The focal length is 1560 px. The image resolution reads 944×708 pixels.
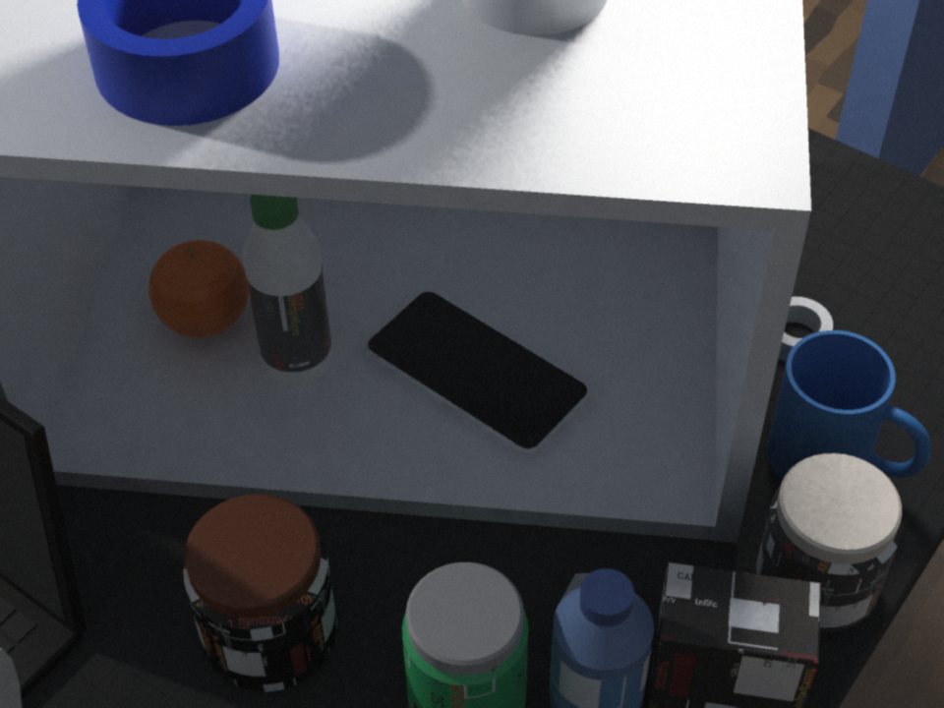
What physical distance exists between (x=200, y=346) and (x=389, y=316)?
0.139 m

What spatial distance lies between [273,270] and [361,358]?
0.422 feet

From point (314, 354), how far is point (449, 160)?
299 millimetres

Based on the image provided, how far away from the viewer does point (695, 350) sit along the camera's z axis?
44.17 inches

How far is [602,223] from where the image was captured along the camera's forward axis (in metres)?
1.204

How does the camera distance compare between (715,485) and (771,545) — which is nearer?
(771,545)

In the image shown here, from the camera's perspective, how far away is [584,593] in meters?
0.873

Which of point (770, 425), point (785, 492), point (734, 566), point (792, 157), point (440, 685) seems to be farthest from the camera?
point (770, 425)

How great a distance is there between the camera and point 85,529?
1049 mm

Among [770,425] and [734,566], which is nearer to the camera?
[734,566]

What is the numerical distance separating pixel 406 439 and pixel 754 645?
297mm

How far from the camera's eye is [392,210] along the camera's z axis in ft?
3.984

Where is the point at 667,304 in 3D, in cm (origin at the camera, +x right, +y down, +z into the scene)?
(14.4, -3.7, 115.0)

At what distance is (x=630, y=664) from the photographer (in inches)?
34.90

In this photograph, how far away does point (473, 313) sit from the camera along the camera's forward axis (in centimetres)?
114.7

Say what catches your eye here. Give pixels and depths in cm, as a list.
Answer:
- box [734,640]: 89.1 cm

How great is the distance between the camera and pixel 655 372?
1.110 metres

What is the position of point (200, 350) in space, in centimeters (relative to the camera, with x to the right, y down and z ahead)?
(-19.6, -0.2, 112.6)
